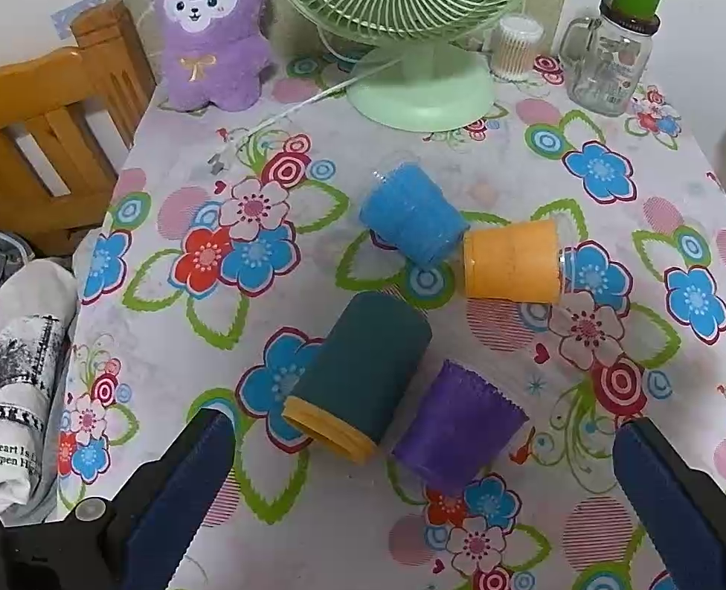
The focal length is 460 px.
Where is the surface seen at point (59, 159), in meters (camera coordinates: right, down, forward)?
(-0.520, -0.218, 0.621)

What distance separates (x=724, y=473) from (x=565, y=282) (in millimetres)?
231

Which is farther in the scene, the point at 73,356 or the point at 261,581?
the point at 73,356

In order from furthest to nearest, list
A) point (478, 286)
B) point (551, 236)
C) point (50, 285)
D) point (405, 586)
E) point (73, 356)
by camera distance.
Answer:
1. point (50, 285)
2. point (73, 356)
3. point (478, 286)
4. point (551, 236)
5. point (405, 586)

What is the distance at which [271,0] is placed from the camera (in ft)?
1.58

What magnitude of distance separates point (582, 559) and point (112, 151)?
82.2cm

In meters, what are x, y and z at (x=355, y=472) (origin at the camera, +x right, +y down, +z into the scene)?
(-0.008, 0.128, 0.314)

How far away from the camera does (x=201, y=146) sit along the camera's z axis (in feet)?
1.58

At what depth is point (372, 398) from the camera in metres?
0.29

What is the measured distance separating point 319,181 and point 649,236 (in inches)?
13.36

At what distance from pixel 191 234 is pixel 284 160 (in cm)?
12.5

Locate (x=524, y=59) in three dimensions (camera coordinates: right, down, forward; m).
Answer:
(0.195, -0.295, 0.490)

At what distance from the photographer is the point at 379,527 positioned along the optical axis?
293 mm

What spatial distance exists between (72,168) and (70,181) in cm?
3.8

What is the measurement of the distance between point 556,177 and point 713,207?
207mm

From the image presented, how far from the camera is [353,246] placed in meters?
0.41

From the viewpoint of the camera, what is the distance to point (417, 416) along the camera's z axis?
285mm

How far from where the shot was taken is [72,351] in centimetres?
37.0

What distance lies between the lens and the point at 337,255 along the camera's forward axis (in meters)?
0.40

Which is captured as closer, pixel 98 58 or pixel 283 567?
pixel 283 567

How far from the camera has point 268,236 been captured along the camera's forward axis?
0.42m

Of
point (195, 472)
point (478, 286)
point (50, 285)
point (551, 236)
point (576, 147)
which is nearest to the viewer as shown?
point (195, 472)

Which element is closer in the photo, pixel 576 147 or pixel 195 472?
pixel 195 472
